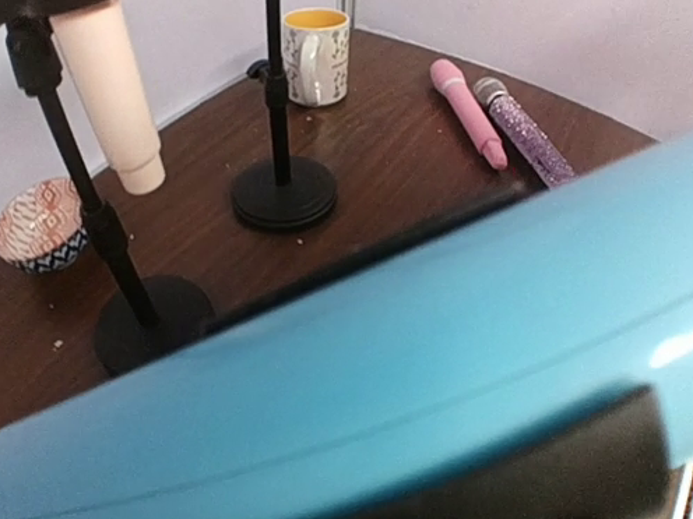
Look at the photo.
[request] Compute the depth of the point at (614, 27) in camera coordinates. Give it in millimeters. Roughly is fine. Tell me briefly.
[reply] Somewhere near 621 millimetres.
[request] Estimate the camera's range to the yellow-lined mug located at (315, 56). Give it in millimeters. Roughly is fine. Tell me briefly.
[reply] The camera is 534 millimetres from the yellow-lined mug located at (315, 56).
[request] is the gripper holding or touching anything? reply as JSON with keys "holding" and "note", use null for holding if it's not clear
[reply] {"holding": null, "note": "no clear grasp visible; a large blurry light-blue object fills the foreground and may be part of the gripper or something close to the camera"}
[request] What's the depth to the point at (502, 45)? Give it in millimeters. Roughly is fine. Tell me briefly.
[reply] 762 millimetres, roughly.
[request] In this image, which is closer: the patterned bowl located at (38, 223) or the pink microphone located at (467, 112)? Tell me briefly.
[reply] The patterned bowl is nearer the lens.
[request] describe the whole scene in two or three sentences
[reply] A dark brown wooden surface set against pale walls holds a mug, a patterned bowl, two microphones and two black stands with round bases. A pale cylindrical object is at the upper left. A large, blurry light-blue object with a dark part crosses the foreground and blocks much of the view.
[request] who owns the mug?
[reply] can't tell from a photo
